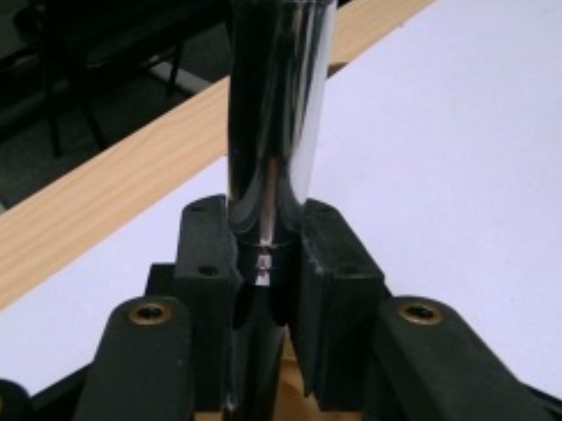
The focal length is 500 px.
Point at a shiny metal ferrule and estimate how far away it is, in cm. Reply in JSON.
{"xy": [282, 26], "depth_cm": 7.2}
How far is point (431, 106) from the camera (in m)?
0.335
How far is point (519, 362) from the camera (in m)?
0.205
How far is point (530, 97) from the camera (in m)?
0.327
